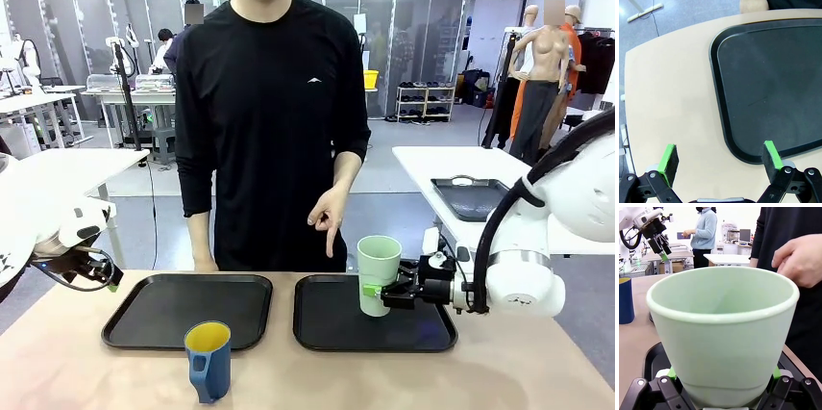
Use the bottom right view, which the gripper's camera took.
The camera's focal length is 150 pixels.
The direct distance between the tumbler located at (724, 330) and the spot at pixel (783, 376) works out to 3in.
Between the spot at pixel (748, 252) and the tumbler located at (724, 330), the one that lies farther from the camera is the spot at pixel (748, 252).
Seen from the camera, of the spot at pixel (758, 329) and the spot at pixel (682, 218) the further one is the spot at pixel (682, 218).
